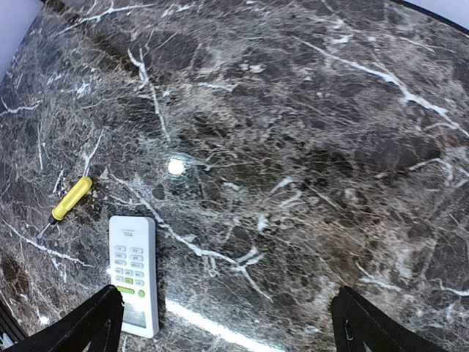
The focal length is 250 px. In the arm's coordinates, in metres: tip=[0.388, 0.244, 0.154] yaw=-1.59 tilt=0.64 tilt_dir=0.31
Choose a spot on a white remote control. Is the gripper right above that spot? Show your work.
White remote control: pixel (133, 240)
Where the gripper would land: (264, 254)
Error right in the picture: about -0.135 m
Error up in the picture: about 0.009 m
Picture right, in the arm's axes = (cos(yaw), sin(yaw)) = (cos(-1.59), sin(-1.59)) = (-0.019, -1.000)
Picture up, in the arm's axes = (-sin(yaw), cos(yaw)) = (1.000, -0.019)
Move = error right * picture right + error up * picture up = -0.135 * (-0.019, -1.000) + 0.009 * (1.000, -0.019) = (0.012, 0.135) m
Goal = tip + move = (0.388, 0.244) + (0.012, 0.135) = (0.400, 0.379) m
Distance to move = sqrt(0.012^2 + 0.135^2) = 0.136 m
Lined up (within 0.02 m)? 0.136 >= 0.02, so no
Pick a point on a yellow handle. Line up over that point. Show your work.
Yellow handle: pixel (82, 186)
Where the gripper would land: (264, 254)
Error right in the picture: about -0.218 m
Error up in the picture: about 0.069 m
Picture right, in the arm's axes = (cos(yaw), sin(yaw)) = (cos(-1.59), sin(-1.59)) = (-0.019, -1.000)
Picture up, in the arm's axes = (-sin(yaw), cos(yaw)) = (1.000, -0.019)
Move = error right * picture right + error up * picture up = -0.218 * (-0.019, -1.000) + 0.069 * (1.000, -0.019) = (0.073, 0.217) m
Goal = tip + move = (0.388, 0.244) + (0.073, 0.217) = (0.461, 0.461) m
Distance to move = sqrt(0.073^2 + 0.217^2) = 0.229 m
Lined up already (within 0.02 m)? 0.229 >= 0.02, so no
